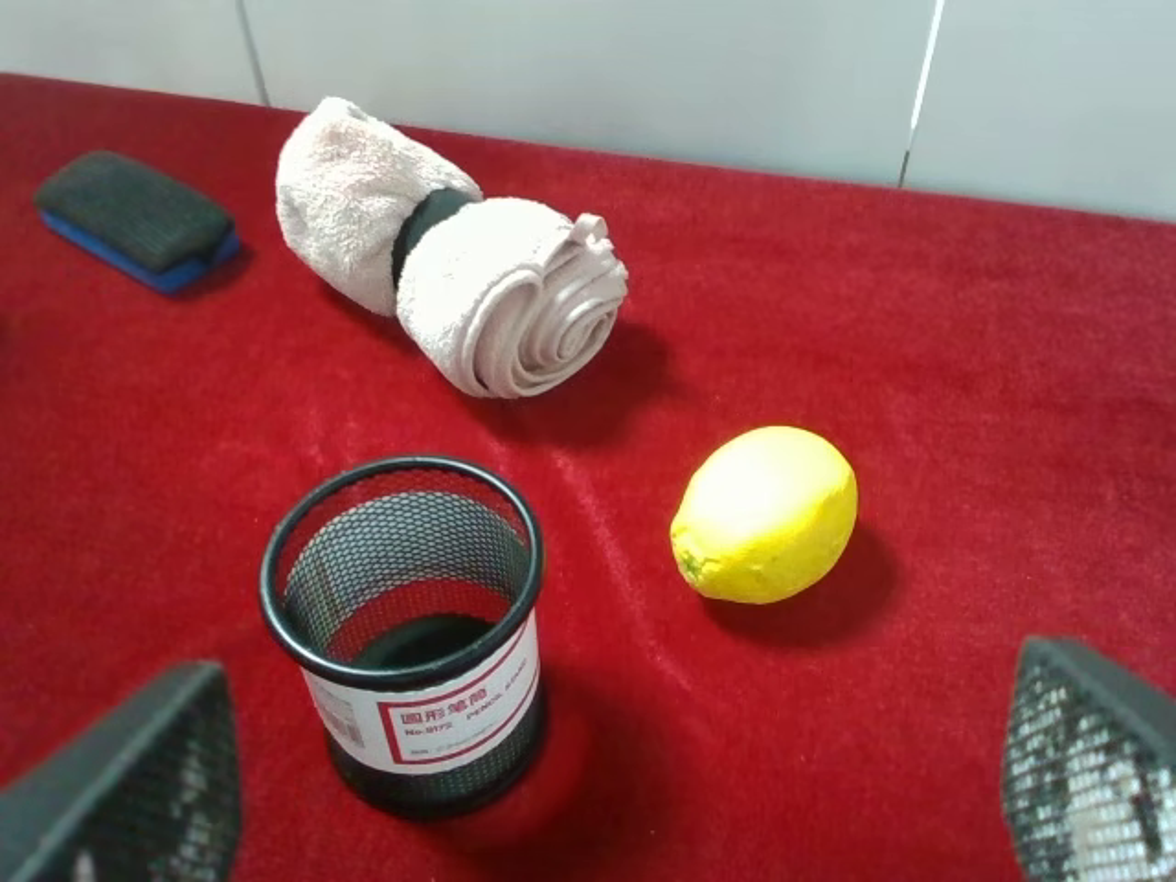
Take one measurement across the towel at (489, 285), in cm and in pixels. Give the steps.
True span: about 17.3 cm
Endpoints: (278, 187), (605, 339)
Apparent span = sqrt((605 - 278)^2 + (339 - 187)^2) = 361 px
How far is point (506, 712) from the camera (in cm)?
37.3
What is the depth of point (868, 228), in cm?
62.6
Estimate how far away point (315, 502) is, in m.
0.371
